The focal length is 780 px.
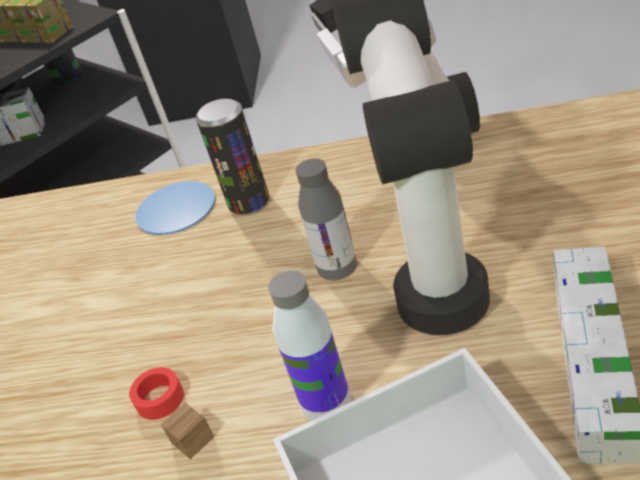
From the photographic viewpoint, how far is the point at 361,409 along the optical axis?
625 millimetres

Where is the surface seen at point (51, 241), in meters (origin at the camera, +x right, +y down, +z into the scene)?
(-0.338, 0.002, 0.975)

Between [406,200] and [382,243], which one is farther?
[382,243]

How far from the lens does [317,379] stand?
2.087ft

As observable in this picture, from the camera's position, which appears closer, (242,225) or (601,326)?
(601,326)

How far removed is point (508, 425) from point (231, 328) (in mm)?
306

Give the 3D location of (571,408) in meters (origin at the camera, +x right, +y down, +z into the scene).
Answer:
(0.204, 0.137, 0.630)

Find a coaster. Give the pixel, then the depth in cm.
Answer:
(175, 208), 96.5 cm

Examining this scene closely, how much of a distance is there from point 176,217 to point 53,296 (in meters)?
0.17

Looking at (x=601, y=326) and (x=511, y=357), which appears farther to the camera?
(x=511, y=357)

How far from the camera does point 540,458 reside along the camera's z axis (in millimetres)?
560

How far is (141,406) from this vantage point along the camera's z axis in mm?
707

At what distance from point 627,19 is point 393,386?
90.35 inches

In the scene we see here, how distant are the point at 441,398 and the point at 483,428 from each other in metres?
0.04

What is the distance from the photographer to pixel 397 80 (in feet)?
2.05

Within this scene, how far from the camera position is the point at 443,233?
0.66m

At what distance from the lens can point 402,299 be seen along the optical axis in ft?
2.36

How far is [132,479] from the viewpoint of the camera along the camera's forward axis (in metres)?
0.67
